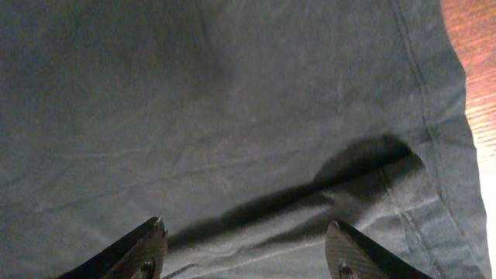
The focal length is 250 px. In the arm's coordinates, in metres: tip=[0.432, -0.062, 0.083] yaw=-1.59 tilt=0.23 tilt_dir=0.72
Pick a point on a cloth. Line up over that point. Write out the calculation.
Cloth: at (250, 119)
Where the gripper would land: (266, 155)
Offset right in the picture ≈ -0.010 m
Offset up in the picture ≈ 0.026 m
Picture right, in the arm's axes = (cos(yaw), sin(yaw)) = (cos(-1.59), sin(-1.59)) = (-0.019, -1.000)
Picture up, in the arm's axes = (-sin(yaw), cos(yaw)) = (1.000, -0.019)
Move = offset right * picture right + offset up * picture up = -0.010 * (-0.019, -1.000) + 0.026 * (1.000, -0.019) = (0.026, 0.010) m
New position = tip + move = (0.432, -0.062) + (0.026, 0.010) = (0.458, -0.052) m
Length of the move = sqrt(0.026^2 + 0.010^2) = 0.028 m
Already lined up (within 0.02 m)? 0.028 >= 0.02, so no
